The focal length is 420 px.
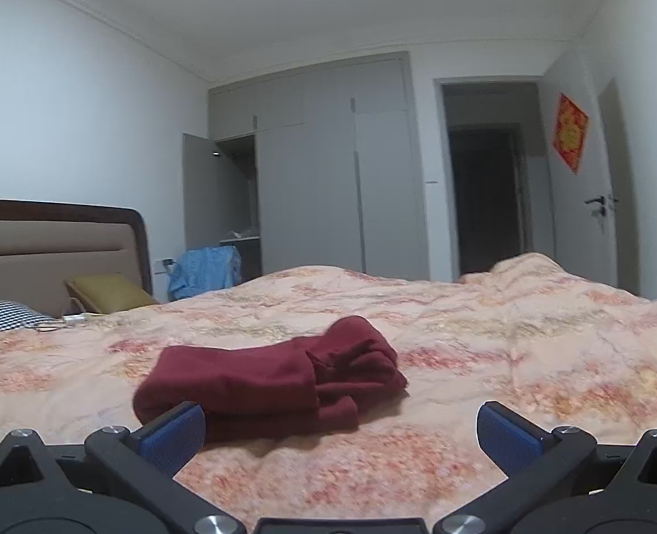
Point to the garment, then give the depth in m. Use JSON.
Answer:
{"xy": [268, 383], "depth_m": 0.343}

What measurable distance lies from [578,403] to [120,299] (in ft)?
6.288

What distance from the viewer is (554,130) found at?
2.598 metres

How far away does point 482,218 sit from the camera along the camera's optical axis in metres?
4.348

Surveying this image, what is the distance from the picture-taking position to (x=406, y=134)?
303.4cm

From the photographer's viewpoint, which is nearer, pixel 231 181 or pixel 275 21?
pixel 275 21

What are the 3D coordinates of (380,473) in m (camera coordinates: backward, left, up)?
(-0.264, -0.035, -0.140)

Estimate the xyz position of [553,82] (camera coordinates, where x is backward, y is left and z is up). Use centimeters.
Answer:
(-244.4, -154.2, 131.8)

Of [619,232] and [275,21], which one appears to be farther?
[275,21]

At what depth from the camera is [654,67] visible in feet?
5.332

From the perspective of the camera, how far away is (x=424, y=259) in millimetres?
3031

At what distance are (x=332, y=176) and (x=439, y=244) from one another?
37.13 inches

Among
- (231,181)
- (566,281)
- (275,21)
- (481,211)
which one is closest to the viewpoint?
(566,281)

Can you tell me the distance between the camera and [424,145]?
3.004 meters

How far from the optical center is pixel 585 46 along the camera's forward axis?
2469 millimetres

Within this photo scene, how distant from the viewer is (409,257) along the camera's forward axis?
120.22 inches

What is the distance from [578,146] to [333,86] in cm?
188.1

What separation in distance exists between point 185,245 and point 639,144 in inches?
126.70
